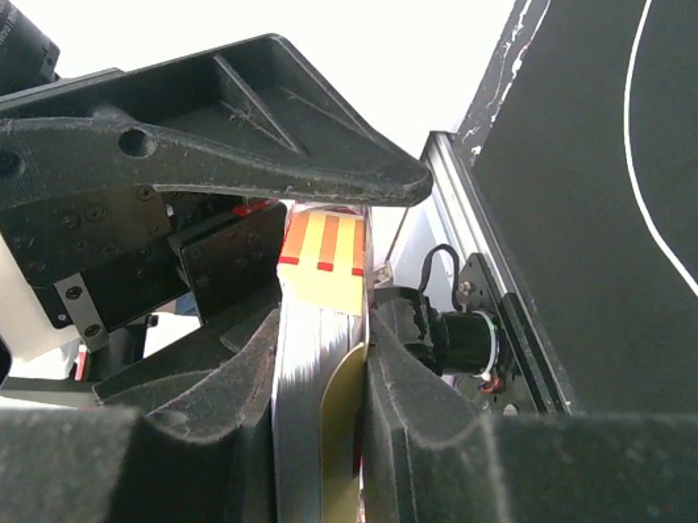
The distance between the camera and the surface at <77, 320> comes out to 7.4 inches.
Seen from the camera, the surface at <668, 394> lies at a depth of 12.7 inches.
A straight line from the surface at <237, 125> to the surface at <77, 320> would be 3.9 inches long.
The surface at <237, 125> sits 6.0 inches from the camera.
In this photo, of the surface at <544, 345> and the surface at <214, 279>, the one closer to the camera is the surface at <214, 279>.
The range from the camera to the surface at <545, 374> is 17.4 inches.
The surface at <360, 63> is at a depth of 24.0 inches.
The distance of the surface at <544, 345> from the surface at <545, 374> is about 1.0 inches.
